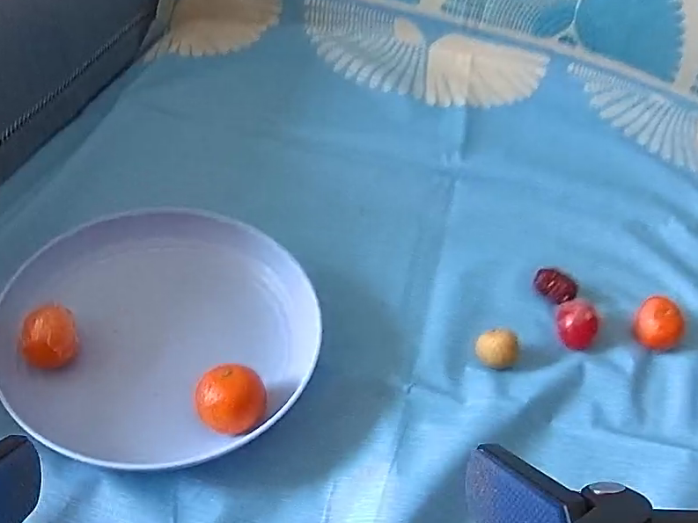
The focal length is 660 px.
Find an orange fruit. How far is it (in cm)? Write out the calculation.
Position in the image: (232, 398)
Edges: (194, 399), (266, 399)
Apparent span = 266 − 194 = 72 px
Real span ≈ 3.9 cm
Distance = focal length × real span / apparent span = 660 × 3.9 / 72 = 35.8 cm
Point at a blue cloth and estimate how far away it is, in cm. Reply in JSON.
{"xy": [418, 215], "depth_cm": 49.2}
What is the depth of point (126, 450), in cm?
34.7
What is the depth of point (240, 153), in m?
0.541
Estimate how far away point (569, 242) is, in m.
0.467
